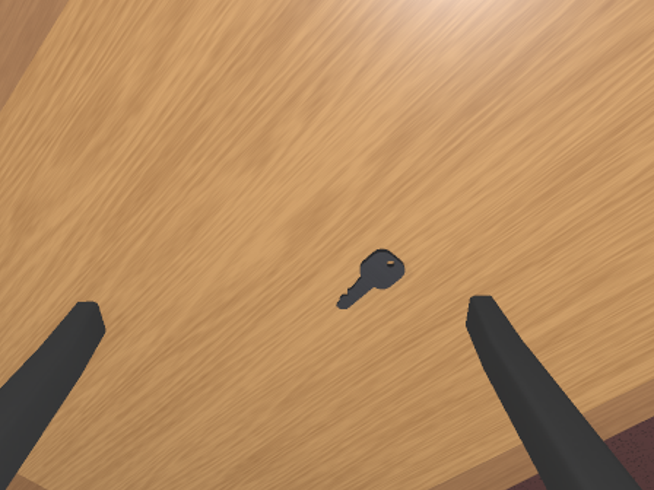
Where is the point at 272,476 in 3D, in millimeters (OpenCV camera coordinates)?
(-38, 161, 346)

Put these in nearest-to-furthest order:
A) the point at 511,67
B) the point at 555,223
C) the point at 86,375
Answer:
1. the point at 511,67
2. the point at 555,223
3. the point at 86,375

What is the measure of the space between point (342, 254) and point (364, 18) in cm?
11.0

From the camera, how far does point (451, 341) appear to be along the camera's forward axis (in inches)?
10.79

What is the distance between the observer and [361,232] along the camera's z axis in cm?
24.2

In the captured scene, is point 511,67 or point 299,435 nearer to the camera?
point 511,67

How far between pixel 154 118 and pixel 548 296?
211mm

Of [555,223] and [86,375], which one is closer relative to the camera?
[555,223]

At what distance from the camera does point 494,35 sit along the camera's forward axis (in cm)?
19.3

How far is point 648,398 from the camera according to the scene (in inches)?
11.45

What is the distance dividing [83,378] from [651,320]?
0.326m

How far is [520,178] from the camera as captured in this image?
223 mm

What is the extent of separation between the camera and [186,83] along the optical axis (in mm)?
208

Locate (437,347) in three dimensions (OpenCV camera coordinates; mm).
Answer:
(61, 57, 277)

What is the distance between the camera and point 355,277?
0.839ft

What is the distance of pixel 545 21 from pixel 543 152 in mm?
54

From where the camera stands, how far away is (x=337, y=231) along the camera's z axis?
0.242 metres

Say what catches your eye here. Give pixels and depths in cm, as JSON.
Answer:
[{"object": "key", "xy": [372, 276], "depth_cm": 25.1}]
